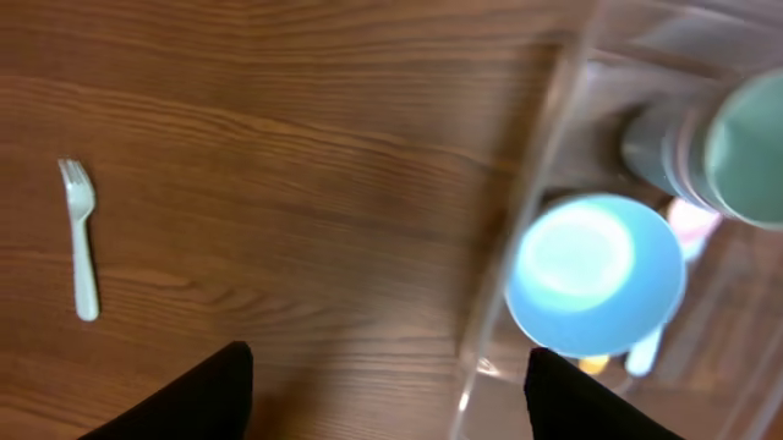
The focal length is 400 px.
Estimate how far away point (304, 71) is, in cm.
32.4
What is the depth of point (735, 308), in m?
0.333
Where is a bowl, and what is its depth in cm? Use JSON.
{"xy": [597, 275], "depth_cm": 31.6}
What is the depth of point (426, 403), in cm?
38.0
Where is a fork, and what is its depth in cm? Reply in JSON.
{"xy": [80, 238], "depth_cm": 36.7}
